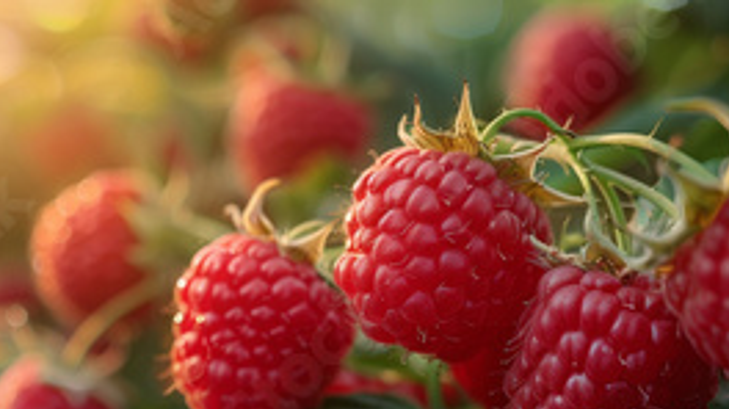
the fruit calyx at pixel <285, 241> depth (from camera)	16 centimeters
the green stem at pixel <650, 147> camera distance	13 centimeters
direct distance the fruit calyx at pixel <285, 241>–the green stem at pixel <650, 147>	5 centimeters
